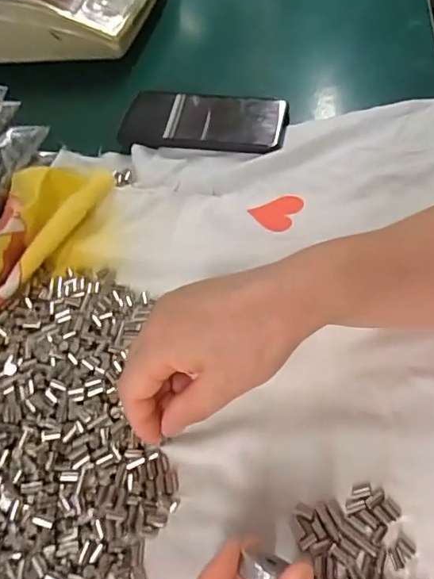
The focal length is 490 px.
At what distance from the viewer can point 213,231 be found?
0.42m

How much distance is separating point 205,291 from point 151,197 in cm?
20.9

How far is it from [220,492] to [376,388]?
0.372ft

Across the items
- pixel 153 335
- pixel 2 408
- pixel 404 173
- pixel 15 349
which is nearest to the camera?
pixel 153 335

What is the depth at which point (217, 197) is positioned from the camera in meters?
0.44

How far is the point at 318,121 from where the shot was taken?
19.06 inches

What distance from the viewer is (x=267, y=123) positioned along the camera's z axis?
481mm

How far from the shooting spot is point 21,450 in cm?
31.5

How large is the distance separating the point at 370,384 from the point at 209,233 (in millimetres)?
185

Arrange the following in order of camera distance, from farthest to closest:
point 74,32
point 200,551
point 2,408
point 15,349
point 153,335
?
point 74,32 > point 15,349 > point 2,408 > point 200,551 > point 153,335

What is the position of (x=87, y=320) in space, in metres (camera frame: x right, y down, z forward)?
(-0.089, 0.022, 0.385)

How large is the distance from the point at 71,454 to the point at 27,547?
2.00 inches

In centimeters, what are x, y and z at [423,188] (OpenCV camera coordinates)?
(18.0, -8.8, 40.0)

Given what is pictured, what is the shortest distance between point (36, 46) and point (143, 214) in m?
0.30

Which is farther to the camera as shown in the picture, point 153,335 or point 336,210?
point 336,210

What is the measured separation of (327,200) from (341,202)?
1.3 cm

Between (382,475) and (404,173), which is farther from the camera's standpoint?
(404,173)

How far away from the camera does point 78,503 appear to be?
0.983ft

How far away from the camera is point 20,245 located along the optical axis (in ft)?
1.41

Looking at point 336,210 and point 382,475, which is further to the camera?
point 336,210

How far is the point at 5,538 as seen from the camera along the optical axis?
0.947ft

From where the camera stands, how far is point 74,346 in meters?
0.37

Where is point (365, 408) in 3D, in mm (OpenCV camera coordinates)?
(95, 74, 300)
